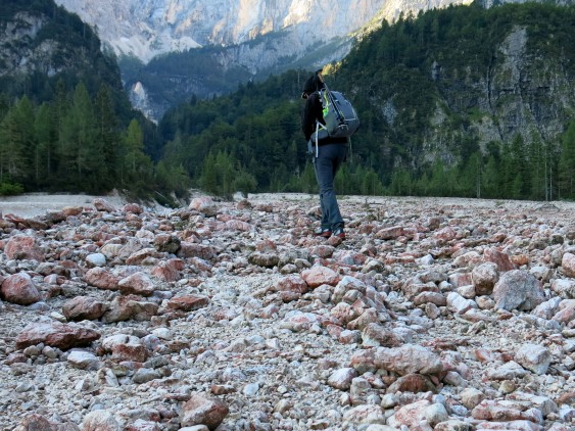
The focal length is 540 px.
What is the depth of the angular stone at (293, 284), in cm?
634.0
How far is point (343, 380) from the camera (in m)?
3.887
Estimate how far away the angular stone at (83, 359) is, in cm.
417.2
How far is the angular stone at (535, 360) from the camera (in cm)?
415.6
